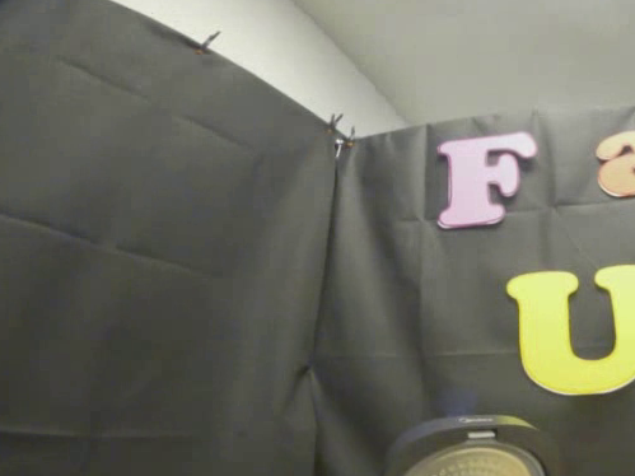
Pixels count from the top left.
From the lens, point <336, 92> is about 2.875 m away.
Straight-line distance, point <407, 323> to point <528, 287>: 0.338 m.
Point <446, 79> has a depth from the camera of 3.066 m.
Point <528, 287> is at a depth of 0.883 m.
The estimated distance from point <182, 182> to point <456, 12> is 2.443 m.
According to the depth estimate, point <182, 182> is 1.003 m from the camera.
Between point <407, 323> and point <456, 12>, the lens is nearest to point <407, 323>.
